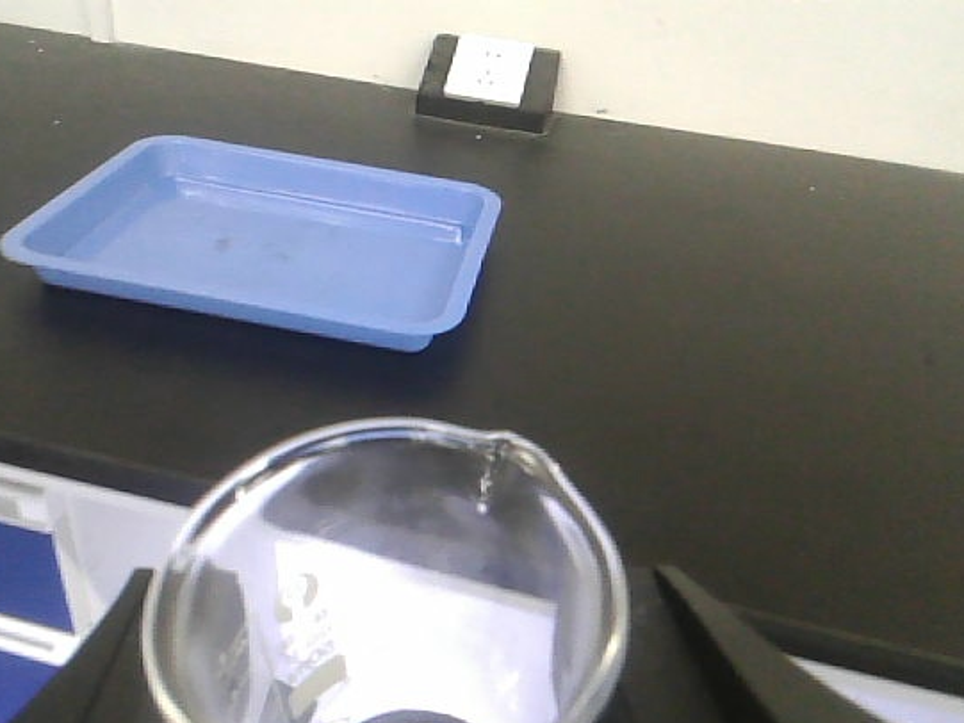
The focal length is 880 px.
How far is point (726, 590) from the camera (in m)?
0.449
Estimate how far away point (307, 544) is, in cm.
12.1
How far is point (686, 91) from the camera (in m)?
1.004
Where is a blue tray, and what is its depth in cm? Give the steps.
Pixel: (326, 248)
Opposite edges: (54, 197), (476, 274)
Size in the image = √((476 - 54)² + (274 - 197)²) = 429 px
True size ≈ 32.8 cm
Distance from the camera = focal length × true size / size in the image = 880 × 32.8 / 429 = 67.3 cm
